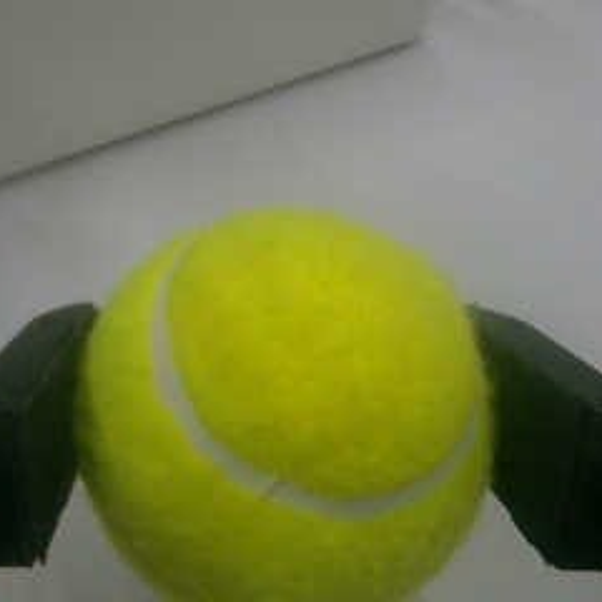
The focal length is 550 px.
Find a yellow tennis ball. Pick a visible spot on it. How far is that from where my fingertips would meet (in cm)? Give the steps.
Where the fingertips would meet: pixel (265, 332), depth: about 11.2 cm
Yellow tennis ball: pixel (284, 422), depth: about 6.7 cm
Ahead = object depth - fingertip depth = 6.7 - 11.2 = -4.5 cm
Right of the fingertips: about -0.1 cm
Down from the fingertips: about 0.9 cm
Straight-line distance = sqrt(ahead^2 + right^2 + down^2) = sqrt((-4.5)^2 + (-0.1)^2 + 0.9^2) = 4.6 cm
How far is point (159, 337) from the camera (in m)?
0.077
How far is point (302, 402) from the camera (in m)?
0.068
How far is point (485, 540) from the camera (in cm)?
13.5
